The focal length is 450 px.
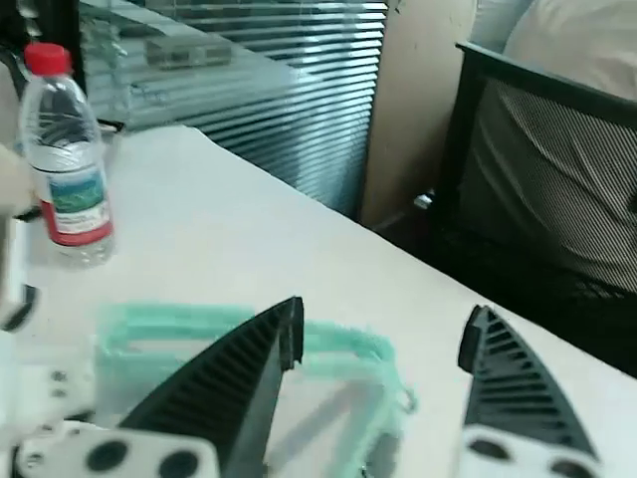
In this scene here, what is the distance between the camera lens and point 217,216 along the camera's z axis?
572 mm

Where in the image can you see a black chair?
(468, 199)

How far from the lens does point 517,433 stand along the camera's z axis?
8.7 centimetres

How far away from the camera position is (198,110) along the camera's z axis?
0.827 m

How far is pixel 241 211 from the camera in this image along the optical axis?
1.935 ft

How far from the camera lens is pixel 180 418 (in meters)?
0.085

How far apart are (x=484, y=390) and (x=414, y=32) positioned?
3.580 ft

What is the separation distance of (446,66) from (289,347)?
1.218 metres

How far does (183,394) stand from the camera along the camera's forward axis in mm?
92

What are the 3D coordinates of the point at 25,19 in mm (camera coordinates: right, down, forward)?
(-302, -219, 443)

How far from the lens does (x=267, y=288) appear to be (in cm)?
48.5

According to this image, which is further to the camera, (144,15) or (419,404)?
(144,15)

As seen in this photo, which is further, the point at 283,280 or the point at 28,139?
the point at 283,280

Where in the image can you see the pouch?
(150, 323)

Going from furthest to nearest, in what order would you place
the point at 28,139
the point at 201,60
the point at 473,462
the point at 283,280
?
the point at 201,60 > the point at 283,280 > the point at 28,139 > the point at 473,462

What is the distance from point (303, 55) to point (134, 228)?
23.94 inches

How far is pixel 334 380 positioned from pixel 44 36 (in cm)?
52.3

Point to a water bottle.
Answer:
[65, 160]

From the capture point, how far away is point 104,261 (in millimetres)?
452

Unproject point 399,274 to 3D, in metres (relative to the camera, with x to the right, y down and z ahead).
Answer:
(0.086, 0.042, 0.540)
